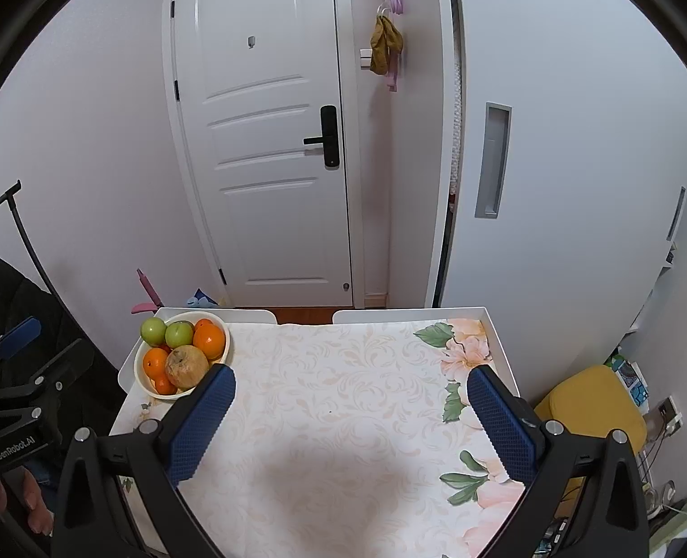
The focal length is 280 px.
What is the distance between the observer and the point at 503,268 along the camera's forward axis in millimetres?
475

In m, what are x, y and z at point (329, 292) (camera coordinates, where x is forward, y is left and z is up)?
(1.546, 0.078, -0.077)

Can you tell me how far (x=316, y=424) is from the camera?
1.081ft

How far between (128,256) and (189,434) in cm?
108.0

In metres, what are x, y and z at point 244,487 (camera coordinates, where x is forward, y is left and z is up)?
(0.253, 0.125, -0.255)

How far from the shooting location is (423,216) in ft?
1.757

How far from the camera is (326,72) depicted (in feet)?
2.865

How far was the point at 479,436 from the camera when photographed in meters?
0.286

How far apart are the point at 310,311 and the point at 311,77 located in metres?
1.221

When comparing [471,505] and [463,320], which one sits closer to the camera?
[471,505]

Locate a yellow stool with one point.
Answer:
(591, 410)

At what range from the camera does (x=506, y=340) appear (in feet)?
1.974

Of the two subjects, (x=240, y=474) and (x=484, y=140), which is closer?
(x=240, y=474)

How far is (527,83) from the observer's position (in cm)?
27.0

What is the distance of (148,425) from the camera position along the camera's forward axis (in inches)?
2.42

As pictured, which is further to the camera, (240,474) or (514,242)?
(514,242)

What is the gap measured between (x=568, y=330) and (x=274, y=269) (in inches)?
53.30

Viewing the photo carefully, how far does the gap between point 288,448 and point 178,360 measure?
205 millimetres

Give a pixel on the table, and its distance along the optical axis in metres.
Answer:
[348,386], 0.378 metres
